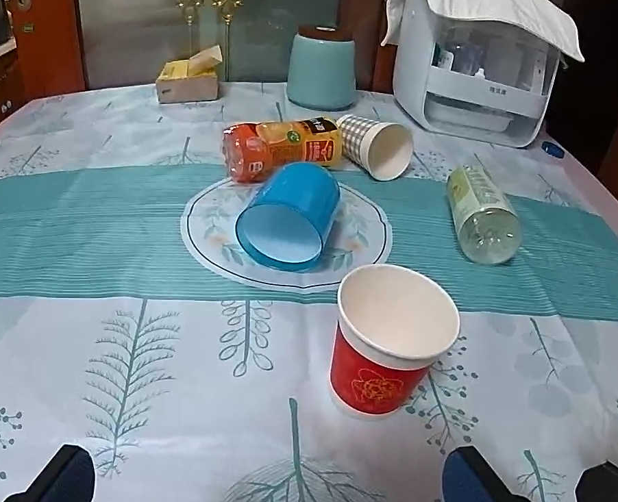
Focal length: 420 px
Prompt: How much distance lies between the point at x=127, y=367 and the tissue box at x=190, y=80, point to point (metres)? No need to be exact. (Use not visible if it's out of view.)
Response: about 0.54 m

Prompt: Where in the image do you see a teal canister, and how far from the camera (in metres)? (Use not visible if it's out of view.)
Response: x=321, y=76, 0.64 m

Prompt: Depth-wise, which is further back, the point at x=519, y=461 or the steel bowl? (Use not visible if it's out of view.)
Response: not visible

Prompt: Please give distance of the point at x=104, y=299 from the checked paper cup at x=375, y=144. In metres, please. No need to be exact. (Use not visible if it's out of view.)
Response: about 0.33 m

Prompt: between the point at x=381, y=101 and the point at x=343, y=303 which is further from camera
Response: the point at x=381, y=101

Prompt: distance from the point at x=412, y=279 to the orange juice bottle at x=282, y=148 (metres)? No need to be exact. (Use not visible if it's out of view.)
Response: about 0.25 m

